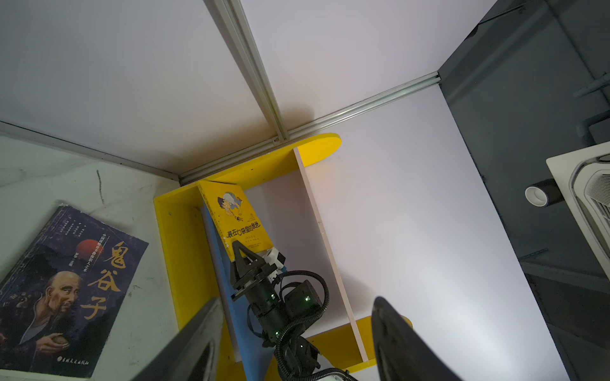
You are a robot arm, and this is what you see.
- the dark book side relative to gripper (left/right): Left
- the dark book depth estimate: 31.8 cm
